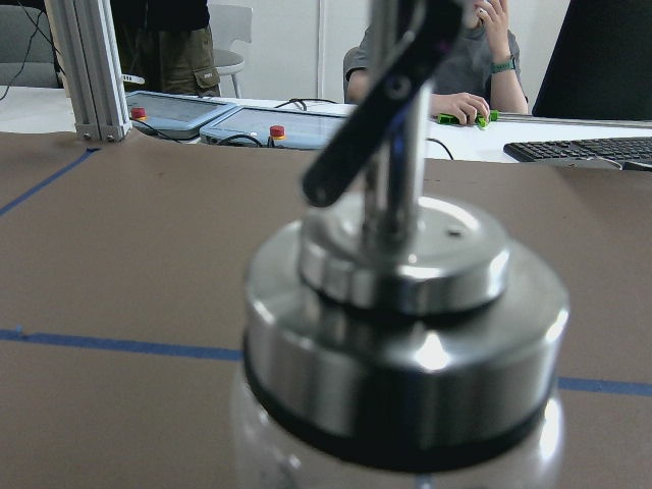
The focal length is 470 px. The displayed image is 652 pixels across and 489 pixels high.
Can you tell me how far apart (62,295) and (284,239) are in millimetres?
257

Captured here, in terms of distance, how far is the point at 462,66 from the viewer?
1.341 metres

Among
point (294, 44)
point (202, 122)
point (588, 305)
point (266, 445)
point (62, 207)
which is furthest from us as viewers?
point (294, 44)

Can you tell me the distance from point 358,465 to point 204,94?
1.703 metres

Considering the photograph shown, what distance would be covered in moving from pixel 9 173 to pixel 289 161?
13.01 inches

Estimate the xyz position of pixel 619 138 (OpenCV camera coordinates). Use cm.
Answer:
(64.3, -23.1, 103.3)

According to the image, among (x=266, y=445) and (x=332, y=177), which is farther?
(x=266, y=445)

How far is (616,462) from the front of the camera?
249 millimetres

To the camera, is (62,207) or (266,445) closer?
(266,445)

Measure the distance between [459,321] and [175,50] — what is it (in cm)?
167.2

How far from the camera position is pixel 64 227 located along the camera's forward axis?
0.446 m

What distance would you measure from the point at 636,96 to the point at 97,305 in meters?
0.783

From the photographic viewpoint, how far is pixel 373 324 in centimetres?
13.8

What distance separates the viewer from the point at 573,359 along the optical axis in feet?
1.038

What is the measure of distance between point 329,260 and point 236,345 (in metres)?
0.194

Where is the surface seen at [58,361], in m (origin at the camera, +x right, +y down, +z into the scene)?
(-0.170, 0.075, 0.297)

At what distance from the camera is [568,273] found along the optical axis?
16.03 inches

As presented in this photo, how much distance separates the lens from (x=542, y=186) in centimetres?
57.1

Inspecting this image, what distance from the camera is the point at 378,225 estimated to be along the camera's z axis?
0.151 metres

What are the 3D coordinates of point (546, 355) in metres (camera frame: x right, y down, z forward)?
(0.071, 0.036, 0.153)

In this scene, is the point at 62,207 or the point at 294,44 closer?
the point at 62,207

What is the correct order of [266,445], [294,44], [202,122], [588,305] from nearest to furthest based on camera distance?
[266,445] → [588,305] → [202,122] → [294,44]

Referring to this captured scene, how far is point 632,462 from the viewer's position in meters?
0.250
